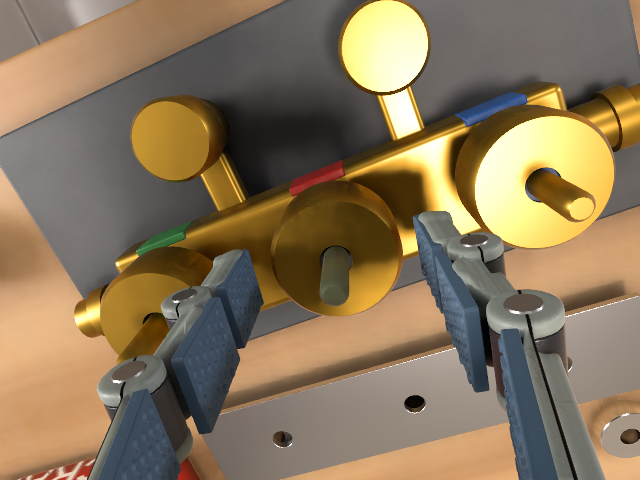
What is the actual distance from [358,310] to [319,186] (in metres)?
0.053

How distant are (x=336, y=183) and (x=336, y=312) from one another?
52mm

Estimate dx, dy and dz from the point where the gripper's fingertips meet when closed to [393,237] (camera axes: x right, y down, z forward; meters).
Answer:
(0.023, -0.016, 0.013)

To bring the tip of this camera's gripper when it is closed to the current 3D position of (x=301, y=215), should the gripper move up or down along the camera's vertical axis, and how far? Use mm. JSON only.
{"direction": "up", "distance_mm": 24}

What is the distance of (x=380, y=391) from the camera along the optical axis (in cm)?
26.9

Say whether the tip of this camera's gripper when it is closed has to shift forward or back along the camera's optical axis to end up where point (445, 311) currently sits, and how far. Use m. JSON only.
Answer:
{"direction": "back", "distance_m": 0.031}

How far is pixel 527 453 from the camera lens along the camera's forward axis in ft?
0.233

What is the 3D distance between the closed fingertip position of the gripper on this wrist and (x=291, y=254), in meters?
0.026

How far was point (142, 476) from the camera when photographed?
0.315ft

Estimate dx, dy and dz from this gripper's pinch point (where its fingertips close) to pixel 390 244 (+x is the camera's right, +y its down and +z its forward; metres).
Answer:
(0.022, -0.013, 0.014)

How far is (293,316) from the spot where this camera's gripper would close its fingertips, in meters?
0.101

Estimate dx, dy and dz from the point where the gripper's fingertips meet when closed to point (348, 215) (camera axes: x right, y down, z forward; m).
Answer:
(0.006, -0.024, 0.011)

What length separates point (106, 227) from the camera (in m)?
0.253

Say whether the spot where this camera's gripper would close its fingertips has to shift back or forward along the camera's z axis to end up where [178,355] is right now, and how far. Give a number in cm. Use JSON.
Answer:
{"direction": "back", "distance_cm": 4.8}

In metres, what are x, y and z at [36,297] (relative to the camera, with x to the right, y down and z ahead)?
(-0.163, 0.033, 0.279)

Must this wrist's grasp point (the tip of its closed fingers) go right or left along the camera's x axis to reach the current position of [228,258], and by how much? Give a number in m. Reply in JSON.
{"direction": "left", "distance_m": 0.039}

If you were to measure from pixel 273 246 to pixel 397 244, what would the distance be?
0.048m

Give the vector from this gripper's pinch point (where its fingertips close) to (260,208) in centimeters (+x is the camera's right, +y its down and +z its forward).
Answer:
(-3.2, -2.9, 5.0)

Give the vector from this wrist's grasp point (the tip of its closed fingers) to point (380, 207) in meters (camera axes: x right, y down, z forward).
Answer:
(0.018, -0.028, 0.016)

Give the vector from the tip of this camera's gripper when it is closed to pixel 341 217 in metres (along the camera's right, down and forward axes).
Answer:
(0.003, -0.024, 0.012)
